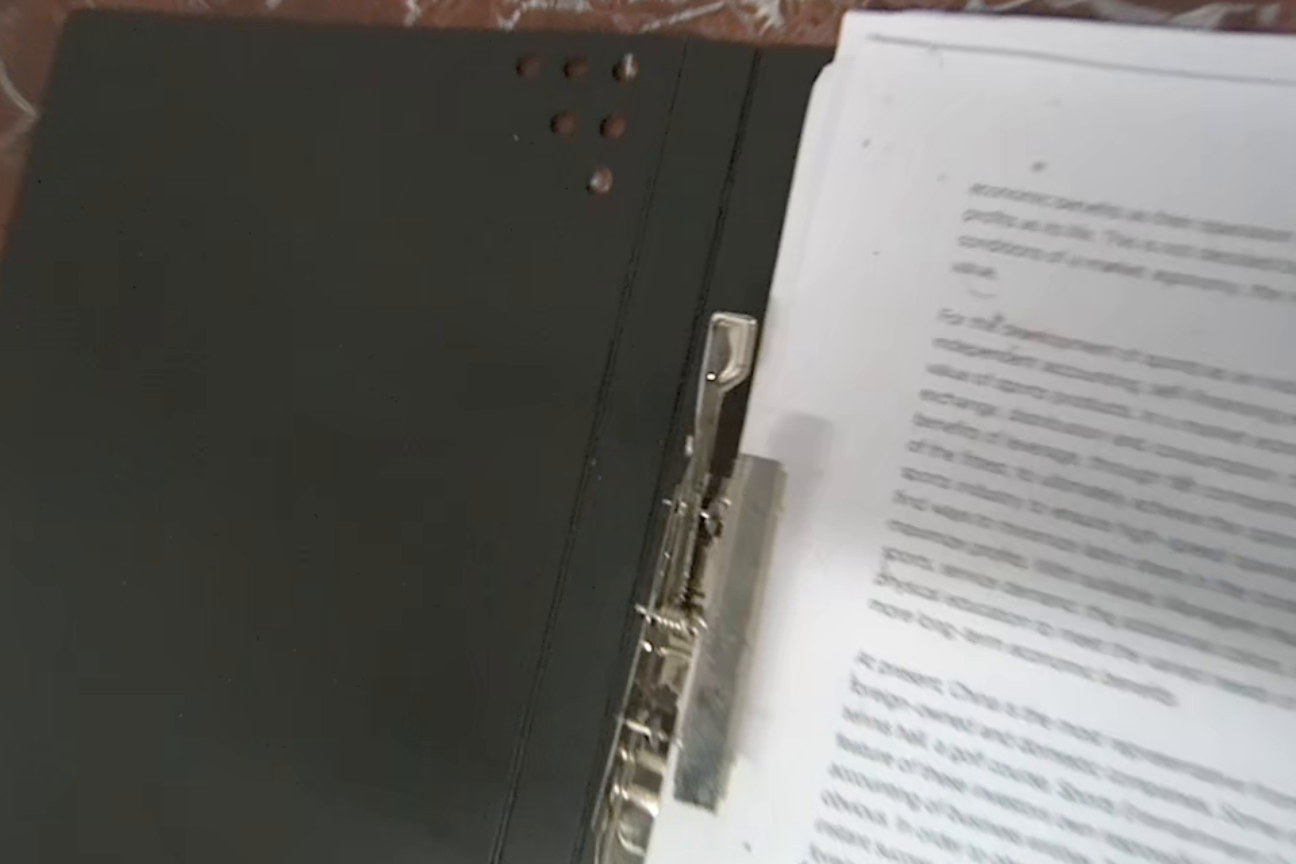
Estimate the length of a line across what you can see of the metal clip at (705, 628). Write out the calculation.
Actual size ≈ 2.6 cm
Edge pixels: (640, 615), (747, 637)
Size in pixels = sqrt((747 - 640)^2 + (637 - 615)^2) = 109 px
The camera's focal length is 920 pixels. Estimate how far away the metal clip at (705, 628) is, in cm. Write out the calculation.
Distance from the camera = focal length * actual size / size in pixels = 920 * 2.6 / 109 = 21.9 cm
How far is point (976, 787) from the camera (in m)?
0.187
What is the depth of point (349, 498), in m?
0.254
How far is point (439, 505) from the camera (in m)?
0.244
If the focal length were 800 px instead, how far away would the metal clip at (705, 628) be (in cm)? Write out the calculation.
Distance from the camera = focal length * actual size / size in pixels = 800 * 2.6 / 109 = 19.1 cm
